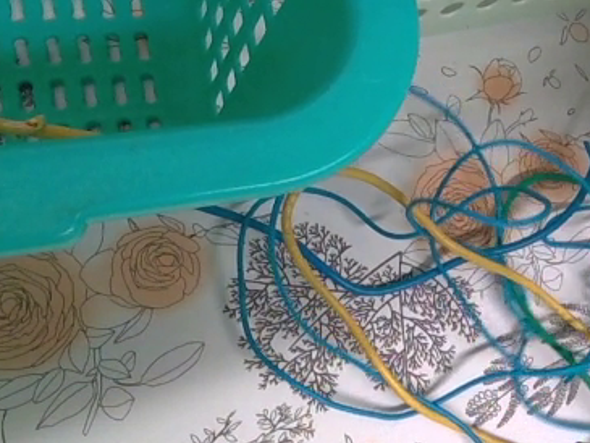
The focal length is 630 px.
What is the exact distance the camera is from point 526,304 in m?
0.215

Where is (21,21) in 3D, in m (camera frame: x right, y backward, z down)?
(-0.085, -0.214, -0.063)

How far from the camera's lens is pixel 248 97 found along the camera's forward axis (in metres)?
0.171

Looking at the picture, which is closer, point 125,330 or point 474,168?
point 125,330

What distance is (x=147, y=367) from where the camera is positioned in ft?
0.639

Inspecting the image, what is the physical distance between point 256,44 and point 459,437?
138mm

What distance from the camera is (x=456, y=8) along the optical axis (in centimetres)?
21.7

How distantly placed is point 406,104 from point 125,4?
0.102m

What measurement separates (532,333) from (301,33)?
13.9 cm

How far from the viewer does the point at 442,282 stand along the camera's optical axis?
0.703ft

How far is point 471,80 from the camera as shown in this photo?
237 mm

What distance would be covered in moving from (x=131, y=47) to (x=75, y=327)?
0.302 ft

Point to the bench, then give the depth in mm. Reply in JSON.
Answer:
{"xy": [55, 421], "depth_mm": 188}

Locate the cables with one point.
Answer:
[540,291]

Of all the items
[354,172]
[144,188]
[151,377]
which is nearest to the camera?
[144,188]

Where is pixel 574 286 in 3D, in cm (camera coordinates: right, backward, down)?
(10.3, -22.1, 2.4)

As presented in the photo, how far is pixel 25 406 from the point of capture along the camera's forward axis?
0.188 meters

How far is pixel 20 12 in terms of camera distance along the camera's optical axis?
0.713ft

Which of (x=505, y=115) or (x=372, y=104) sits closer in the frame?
(x=372, y=104)
